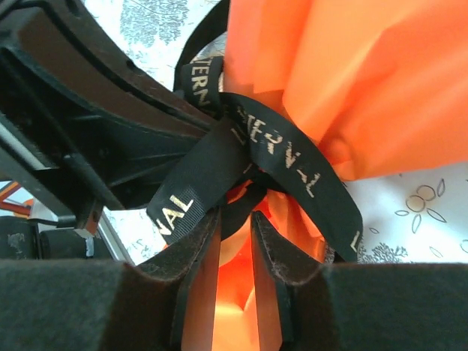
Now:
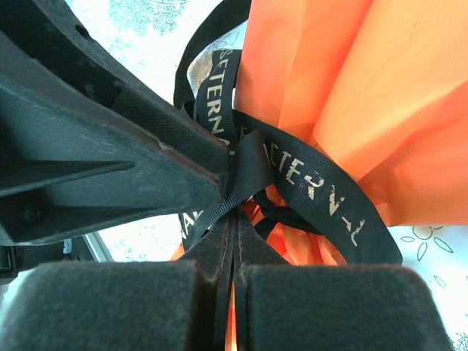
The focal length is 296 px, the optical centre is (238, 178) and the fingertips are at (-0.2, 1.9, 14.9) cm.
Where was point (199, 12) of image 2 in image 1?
[199, 18]
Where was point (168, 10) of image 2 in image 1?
[172, 20]
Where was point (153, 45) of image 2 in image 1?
[160, 54]
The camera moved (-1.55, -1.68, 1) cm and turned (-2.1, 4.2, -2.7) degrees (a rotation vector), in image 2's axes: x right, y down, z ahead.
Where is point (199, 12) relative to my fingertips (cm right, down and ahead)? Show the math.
In image 1: (199, 18)
Lens distortion: small
Corrected for the turn = (199, 18) rotated by (2.1, -4.2, 2.7) degrees = (184, -1)
Shift in x = 184 - 199 = -15 px
Pixels from centre = 184 - 238 = -54 px
Depth = (focal length × move right - pixels from centre × move ahead) / shift = (296 × (-1.55) - (-54) × 1) / (-15) = (-458.8 - (-54)) / (-15) = -404.8 / (-15) = 27.0 cm
Right of the camera ≈ -3.6 cm
Down from the camera ≈ -15.3 cm
Offset = (right, down, depth) - fingertips = (-3.6, -15.3, 27.0) - (-0.2, 1.9, 14.9) = (-3.4, -17.2, 12.1) cm
Between the fingers? no
